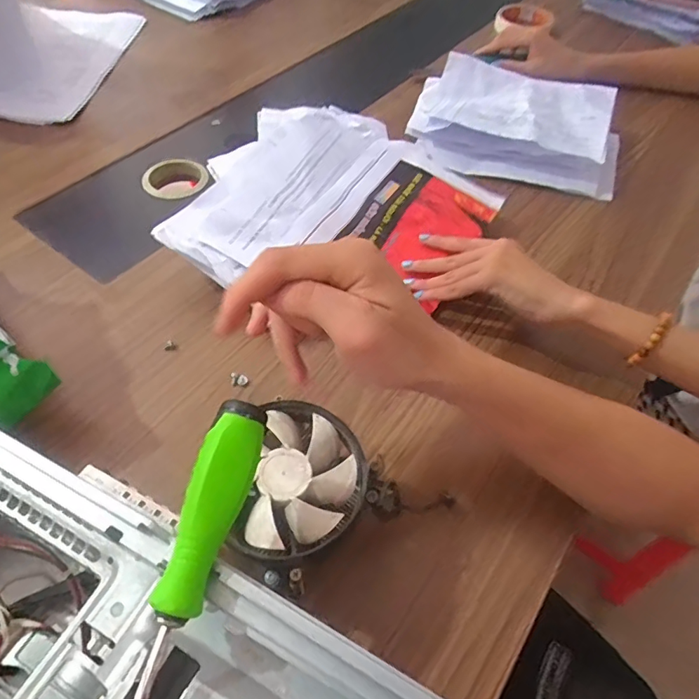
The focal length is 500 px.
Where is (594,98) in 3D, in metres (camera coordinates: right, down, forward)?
(0.309, -0.316, 0.633)

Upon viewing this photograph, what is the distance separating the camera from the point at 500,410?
0.294 meters

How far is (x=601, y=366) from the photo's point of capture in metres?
0.409

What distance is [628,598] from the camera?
40.23 inches

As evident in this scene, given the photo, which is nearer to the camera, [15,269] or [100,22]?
[15,269]

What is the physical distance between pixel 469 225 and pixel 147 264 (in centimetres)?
31.1

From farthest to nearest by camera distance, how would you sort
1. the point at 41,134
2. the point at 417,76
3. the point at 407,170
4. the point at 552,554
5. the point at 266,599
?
the point at 417,76, the point at 41,134, the point at 407,170, the point at 552,554, the point at 266,599

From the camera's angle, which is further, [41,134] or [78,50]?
[78,50]

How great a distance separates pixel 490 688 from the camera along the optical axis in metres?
0.289

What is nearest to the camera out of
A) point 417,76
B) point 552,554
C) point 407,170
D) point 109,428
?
point 552,554

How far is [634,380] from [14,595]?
18.28 inches

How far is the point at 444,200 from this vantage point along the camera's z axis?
1.654 ft

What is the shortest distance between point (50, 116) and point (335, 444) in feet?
1.940

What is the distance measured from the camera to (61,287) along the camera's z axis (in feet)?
1.505

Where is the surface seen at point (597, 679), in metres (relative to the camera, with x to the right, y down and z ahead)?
(0.241, 0.320, 0.487)

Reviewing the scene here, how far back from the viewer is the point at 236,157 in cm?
52.4

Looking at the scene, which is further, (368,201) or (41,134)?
(41,134)

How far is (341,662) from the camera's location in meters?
0.211

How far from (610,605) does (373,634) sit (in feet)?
3.175

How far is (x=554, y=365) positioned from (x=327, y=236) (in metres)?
0.234

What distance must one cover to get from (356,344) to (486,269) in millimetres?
214

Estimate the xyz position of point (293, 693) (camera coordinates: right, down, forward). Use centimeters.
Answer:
(-2.5, 15.6, 22.8)

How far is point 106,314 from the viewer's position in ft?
1.441
